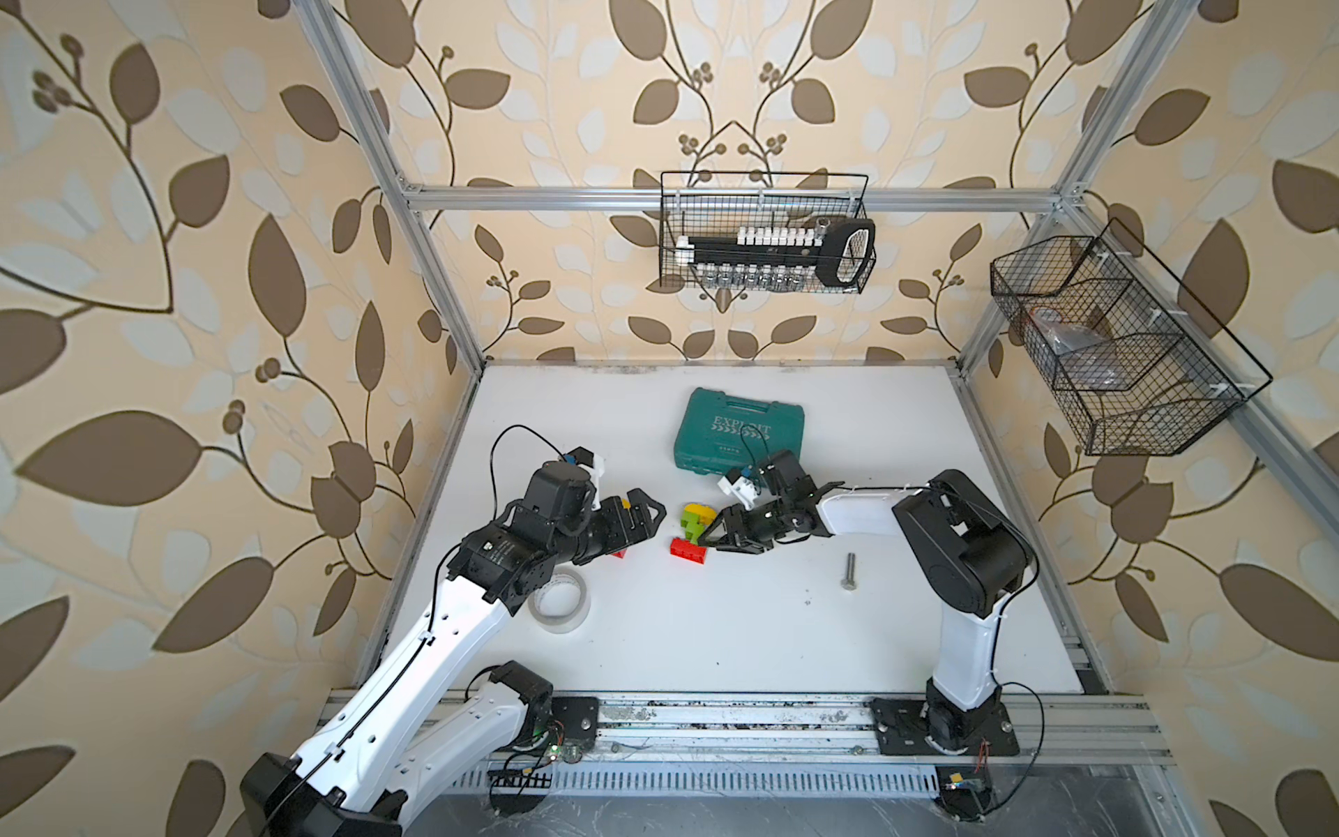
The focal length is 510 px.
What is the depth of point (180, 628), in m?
0.56
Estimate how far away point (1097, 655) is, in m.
0.87
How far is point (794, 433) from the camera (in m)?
1.06
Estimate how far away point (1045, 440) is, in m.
1.01
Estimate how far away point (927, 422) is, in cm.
112.7
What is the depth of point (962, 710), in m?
0.63
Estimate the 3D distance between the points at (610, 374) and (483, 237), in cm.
39.1
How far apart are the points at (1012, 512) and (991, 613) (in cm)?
57.7
